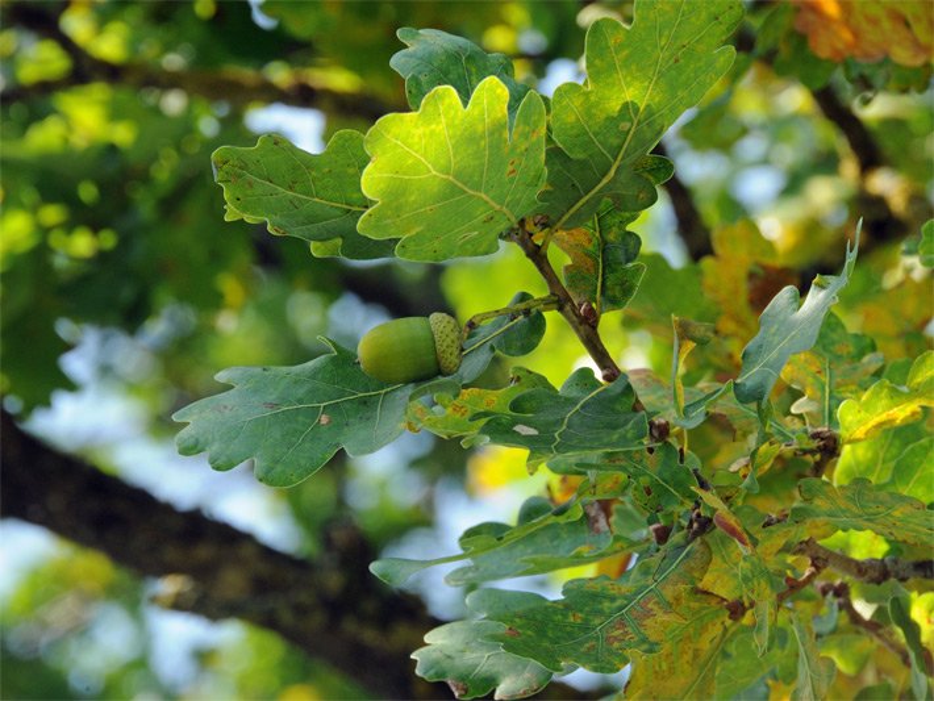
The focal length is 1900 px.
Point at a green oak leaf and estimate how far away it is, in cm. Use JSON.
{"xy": [307, 413], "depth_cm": 51.8}
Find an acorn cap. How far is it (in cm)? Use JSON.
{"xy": [446, 342], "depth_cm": 51.0}
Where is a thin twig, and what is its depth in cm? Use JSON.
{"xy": [568, 307], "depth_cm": 51.8}
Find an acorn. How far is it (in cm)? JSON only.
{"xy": [411, 349], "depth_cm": 50.7}
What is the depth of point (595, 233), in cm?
53.6
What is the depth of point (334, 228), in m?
0.53
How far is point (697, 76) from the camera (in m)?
0.51
